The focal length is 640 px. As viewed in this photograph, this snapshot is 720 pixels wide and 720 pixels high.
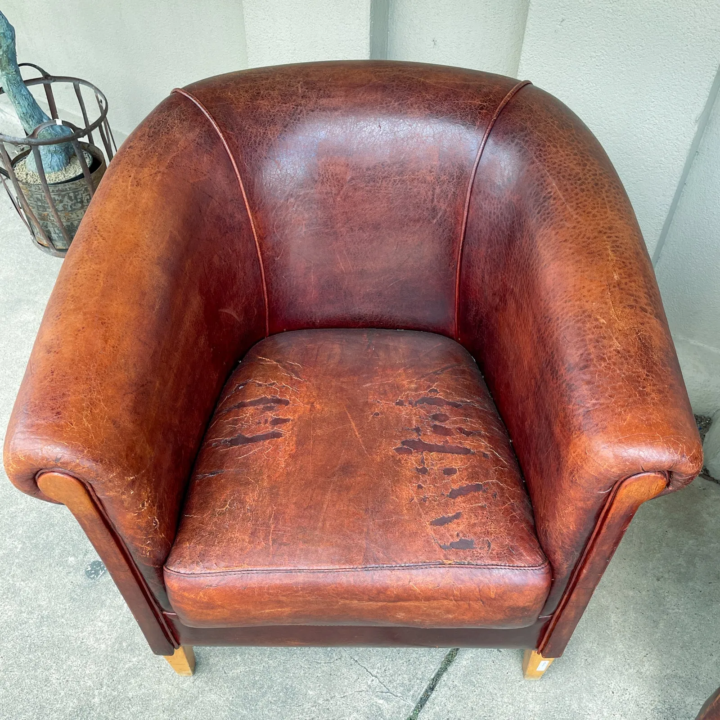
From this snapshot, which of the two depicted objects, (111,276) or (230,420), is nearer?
(111,276)

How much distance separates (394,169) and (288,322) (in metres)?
0.37

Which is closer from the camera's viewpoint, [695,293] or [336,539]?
[336,539]

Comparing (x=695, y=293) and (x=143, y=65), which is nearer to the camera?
(x=695, y=293)

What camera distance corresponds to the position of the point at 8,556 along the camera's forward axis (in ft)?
4.68

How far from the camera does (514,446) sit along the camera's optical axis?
3.55 feet

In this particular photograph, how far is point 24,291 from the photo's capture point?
2.07 metres

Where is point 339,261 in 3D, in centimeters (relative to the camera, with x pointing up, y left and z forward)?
(19, 4, 124)

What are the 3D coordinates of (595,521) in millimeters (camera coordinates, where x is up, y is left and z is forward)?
(-217, -315, 862)

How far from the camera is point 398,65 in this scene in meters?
1.21

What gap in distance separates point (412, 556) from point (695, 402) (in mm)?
1150

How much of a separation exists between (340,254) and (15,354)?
3.81ft

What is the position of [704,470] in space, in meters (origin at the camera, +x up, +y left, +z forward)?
(-0.27, -0.85, 1.59)

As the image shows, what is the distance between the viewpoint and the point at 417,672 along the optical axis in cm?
124

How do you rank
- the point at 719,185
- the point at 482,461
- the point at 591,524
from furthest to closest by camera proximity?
the point at 719,185 > the point at 482,461 > the point at 591,524

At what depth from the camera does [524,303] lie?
104 centimetres

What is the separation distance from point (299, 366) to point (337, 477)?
0.27 m

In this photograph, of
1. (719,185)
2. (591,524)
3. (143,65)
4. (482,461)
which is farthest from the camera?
(143,65)

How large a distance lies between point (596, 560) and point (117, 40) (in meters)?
2.26

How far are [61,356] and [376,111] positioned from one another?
0.68 m

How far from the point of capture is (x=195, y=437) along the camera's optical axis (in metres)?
1.08

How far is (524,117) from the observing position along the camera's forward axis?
3.63ft

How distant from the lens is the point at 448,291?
4.09ft
